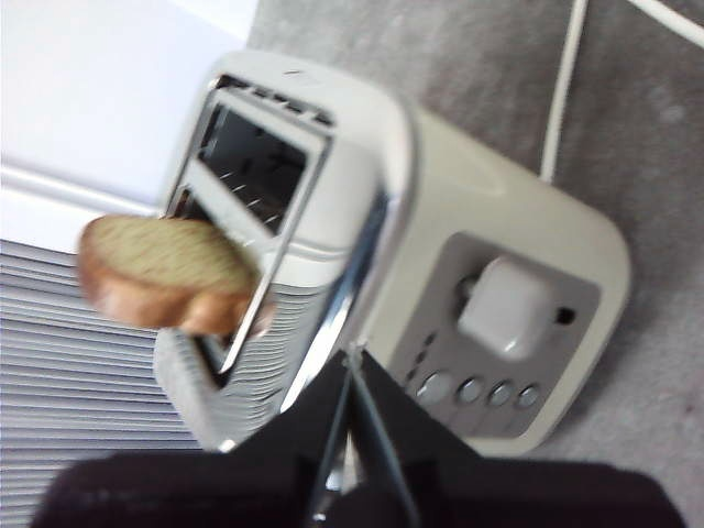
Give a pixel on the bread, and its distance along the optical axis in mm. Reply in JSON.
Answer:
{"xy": [166, 271], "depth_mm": 221}

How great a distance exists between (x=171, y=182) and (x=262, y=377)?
7.60 inches

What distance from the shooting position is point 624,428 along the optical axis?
0.827ft

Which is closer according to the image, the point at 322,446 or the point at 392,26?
the point at 322,446

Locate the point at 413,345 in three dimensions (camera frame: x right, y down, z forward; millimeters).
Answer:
(18, 29, 174)

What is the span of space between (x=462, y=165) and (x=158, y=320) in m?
0.137

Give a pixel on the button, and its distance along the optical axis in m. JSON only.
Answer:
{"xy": [506, 309], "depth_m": 0.162}

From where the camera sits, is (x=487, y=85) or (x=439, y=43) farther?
(x=439, y=43)

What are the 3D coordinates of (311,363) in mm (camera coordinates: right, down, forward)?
(-17, 35, 169)

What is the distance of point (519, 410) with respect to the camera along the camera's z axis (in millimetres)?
230

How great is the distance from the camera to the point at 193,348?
0.231m

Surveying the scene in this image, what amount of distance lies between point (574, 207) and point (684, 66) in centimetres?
12.1

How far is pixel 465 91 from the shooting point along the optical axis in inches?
15.38

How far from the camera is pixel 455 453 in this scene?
0.264ft

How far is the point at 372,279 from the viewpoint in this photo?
16.0cm

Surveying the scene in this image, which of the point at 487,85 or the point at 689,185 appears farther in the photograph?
the point at 487,85

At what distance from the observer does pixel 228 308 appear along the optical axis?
21.1cm

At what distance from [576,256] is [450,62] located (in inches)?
10.25

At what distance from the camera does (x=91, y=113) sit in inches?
34.21
